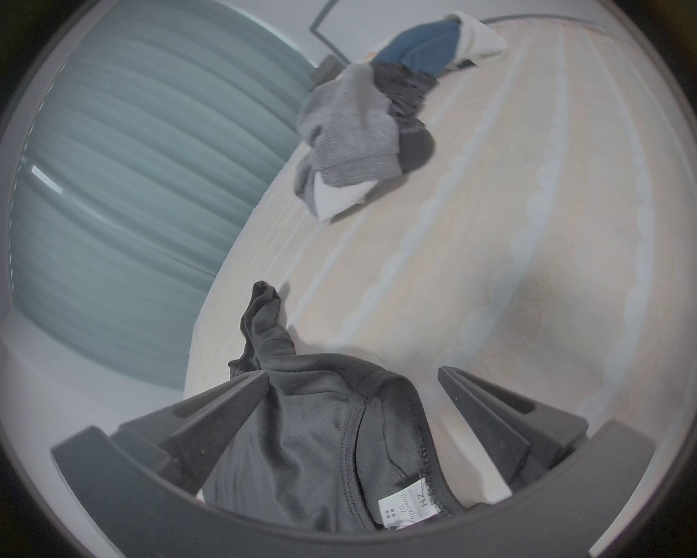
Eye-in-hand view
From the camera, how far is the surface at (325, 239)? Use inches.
Somewhere near 9.2 inches.
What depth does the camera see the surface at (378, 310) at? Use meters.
Maybe 0.139 meters.
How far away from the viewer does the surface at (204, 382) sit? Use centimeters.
About 41.1 centimeters from the camera.
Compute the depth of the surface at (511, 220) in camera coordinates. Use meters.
0.093 meters or so.
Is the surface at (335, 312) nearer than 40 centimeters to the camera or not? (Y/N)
Y
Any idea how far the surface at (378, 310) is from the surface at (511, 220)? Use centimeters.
~11.2 centimeters
